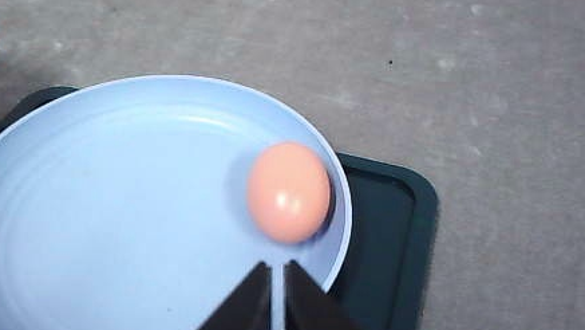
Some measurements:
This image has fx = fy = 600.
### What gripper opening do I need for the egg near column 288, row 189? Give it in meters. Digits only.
0.041

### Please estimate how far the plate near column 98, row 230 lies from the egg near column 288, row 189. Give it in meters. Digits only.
0.105

